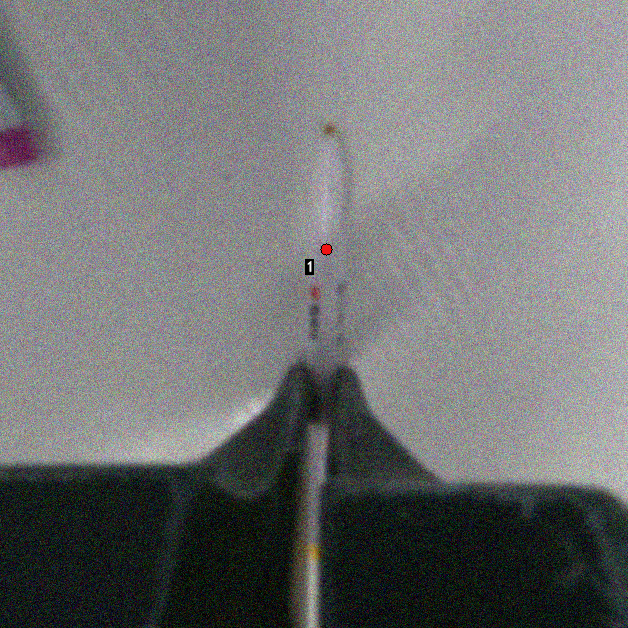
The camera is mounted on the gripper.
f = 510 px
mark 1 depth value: 13.5 centimeters
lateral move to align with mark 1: left by 0.7 centimeters
